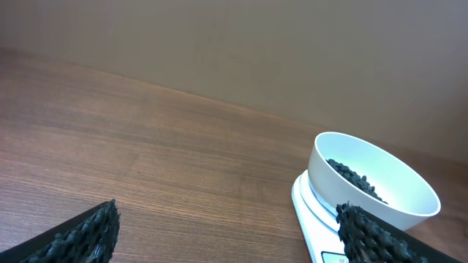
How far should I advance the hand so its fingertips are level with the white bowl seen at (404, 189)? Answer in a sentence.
I'd say 209 millimeters.
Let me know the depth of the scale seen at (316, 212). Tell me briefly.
318 millimeters.
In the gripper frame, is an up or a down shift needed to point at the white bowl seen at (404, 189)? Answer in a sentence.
It's down.
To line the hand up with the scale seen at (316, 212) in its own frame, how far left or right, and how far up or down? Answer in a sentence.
Move 110 millimeters to the right and 165 millimeters down.
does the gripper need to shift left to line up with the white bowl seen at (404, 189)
no
